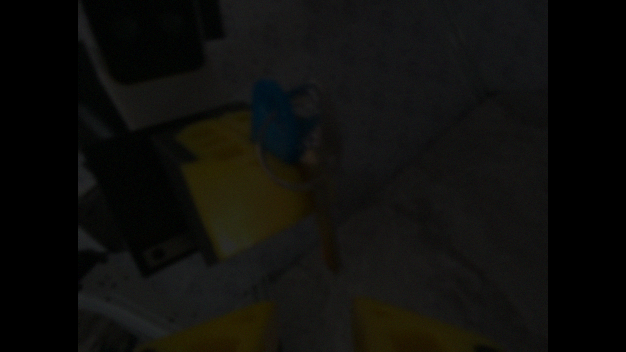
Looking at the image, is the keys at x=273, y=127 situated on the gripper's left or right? left
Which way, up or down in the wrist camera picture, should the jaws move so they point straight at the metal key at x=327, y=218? up
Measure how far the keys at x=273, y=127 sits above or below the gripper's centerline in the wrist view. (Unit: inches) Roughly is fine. 2 up
